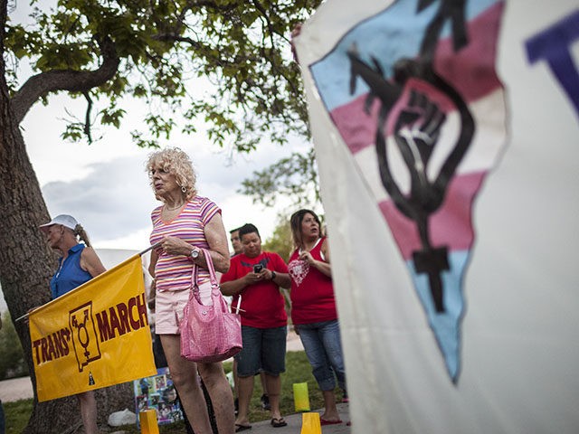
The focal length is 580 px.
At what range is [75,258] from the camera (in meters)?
4.58

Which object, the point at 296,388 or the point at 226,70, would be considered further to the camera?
the point at 226,70

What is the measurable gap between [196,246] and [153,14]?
5603mm

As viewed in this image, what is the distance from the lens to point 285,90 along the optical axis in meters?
10.9

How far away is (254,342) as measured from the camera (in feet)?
17.3

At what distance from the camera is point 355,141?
2.08 meters

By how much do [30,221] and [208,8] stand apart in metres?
4.90

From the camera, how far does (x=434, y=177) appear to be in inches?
73.3

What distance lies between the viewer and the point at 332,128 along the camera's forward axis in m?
2.17

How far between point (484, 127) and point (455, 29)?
321 mm

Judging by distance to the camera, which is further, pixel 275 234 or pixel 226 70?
pixel 275 234

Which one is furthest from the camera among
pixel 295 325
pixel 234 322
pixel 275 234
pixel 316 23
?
pixel 275 234

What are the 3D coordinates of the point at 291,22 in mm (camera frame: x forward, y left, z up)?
(8516, -33, 2880)

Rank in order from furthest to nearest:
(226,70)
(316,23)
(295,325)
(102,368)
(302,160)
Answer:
1. (302,160)
2. (226,70)
3. (295,325)
4. (102,368)
5. (316,23)

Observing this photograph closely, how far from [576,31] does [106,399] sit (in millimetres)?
5638

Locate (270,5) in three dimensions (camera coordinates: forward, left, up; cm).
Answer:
(835, 27, 306)

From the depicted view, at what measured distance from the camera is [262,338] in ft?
17.6

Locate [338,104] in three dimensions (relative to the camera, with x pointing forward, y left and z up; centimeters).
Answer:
(215, -18, 42)

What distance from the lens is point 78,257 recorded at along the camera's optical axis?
4570 millimetres

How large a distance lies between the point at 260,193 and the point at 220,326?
79.2 ft

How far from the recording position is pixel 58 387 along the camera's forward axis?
14.9 feet

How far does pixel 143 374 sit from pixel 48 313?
137 cm

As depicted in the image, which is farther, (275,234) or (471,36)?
(275,234)
